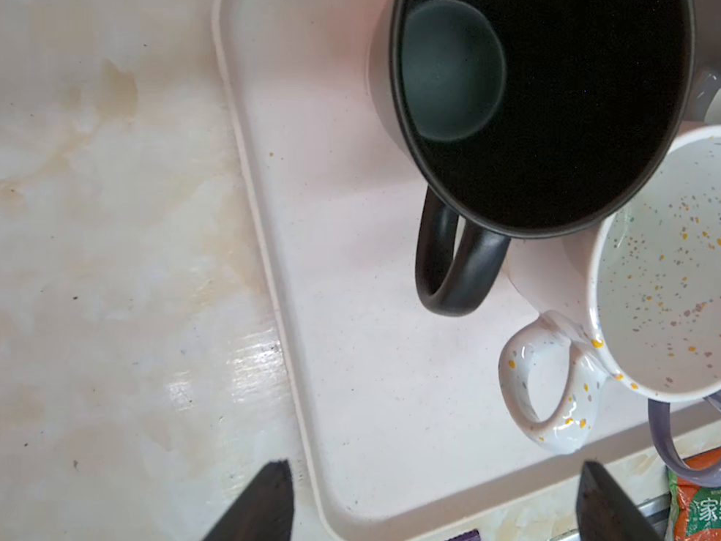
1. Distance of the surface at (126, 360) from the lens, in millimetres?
235 mm
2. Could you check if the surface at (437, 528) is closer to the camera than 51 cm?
yes
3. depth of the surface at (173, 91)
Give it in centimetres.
20.4 cm
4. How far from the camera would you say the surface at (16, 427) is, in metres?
0.237 m
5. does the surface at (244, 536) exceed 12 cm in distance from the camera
no
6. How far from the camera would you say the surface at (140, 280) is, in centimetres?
22.5 cm
